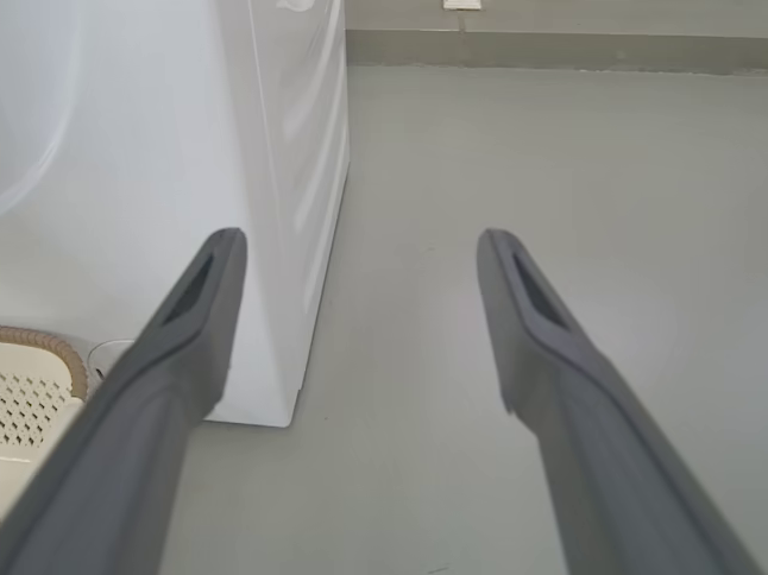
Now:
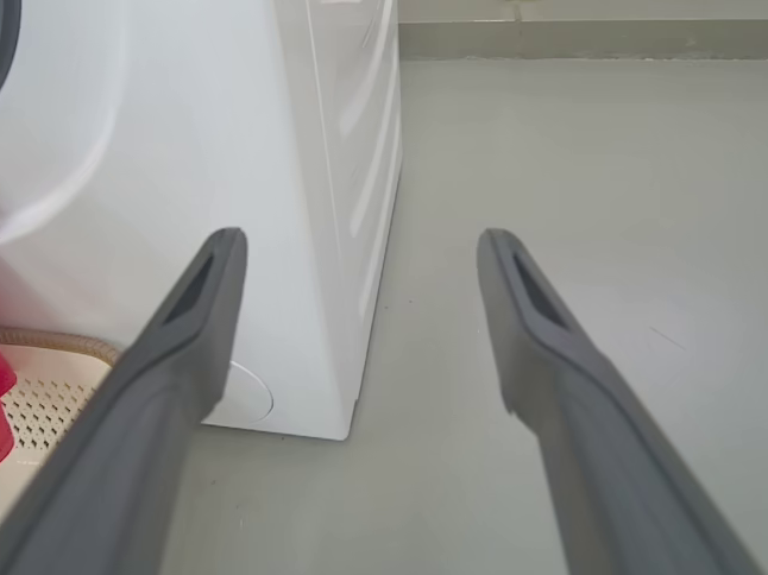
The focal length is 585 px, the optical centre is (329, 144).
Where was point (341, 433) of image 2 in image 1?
[284, 421]
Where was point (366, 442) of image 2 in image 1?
[313, 432]
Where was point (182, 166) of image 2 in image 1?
[131, 168]
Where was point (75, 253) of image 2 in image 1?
[26, 249]
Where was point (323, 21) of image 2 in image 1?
[268, 34]
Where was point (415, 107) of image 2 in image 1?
[364, 110]
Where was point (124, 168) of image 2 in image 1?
[75, 168]
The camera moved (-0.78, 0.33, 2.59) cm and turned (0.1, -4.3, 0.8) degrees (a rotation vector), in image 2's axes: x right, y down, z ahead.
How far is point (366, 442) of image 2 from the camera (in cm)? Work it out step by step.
In image 1: (313, 432)
Lens distortion: small
Without the rotation = (313, 432) rotated by (-0.1, 4.3, -0.8) degrees = (361, 433)
Shift in y = 433 - 442 = -9 px, too small to triangulate
Depth ~ 44.5 cm
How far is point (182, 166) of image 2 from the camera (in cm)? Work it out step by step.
In image 1: (131, 168)
Lens distortion: small
Without the rotation = (131, 168) rotated by (-0.1, 4.3, -0.8) degrees = (179, 171)
Shift in y = 171 - 166 = 5 px, too small to triangulate
Depth ~ 30.1 cm
